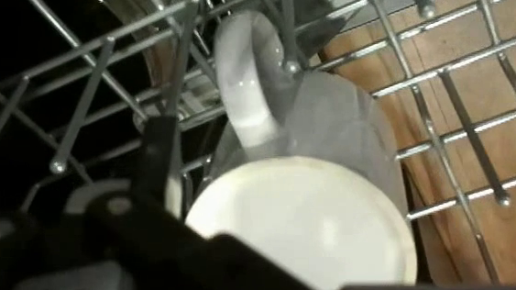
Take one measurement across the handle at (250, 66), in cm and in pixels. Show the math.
True span ~ 4.9 cm
Edge pixels: (239, 13), (266, 143)
Span in the image = sqrt((266 - 239)**2 + (143 - 13)**2) = 133 px
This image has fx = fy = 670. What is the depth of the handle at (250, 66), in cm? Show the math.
Depth = focal length * true span / span in the image = 670 * 4.9 / 133 = 24.7 cm
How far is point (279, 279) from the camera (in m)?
0.090
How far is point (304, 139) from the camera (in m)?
0.231
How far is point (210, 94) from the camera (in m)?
0.340
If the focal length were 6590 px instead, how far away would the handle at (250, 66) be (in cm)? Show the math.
Depth = focal length * true span / span in the image = 6590 * 4.9 / 133 = 242.8 cm
